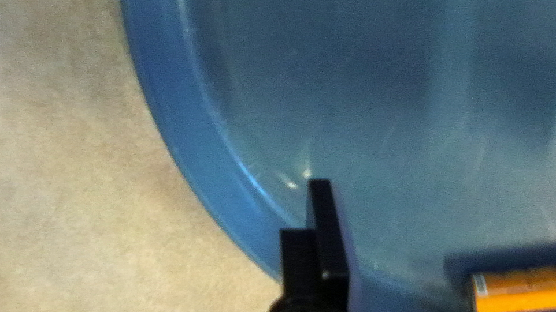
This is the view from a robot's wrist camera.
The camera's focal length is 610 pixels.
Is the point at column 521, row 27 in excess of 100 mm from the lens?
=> yep
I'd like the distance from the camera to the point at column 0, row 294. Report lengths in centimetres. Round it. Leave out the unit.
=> 24
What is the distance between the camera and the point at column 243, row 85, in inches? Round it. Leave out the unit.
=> 8
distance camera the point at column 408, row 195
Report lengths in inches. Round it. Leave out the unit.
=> 8
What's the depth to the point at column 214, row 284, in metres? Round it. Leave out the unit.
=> 0.23
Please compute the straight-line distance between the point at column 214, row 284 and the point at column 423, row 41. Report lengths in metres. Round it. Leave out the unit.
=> 0.12
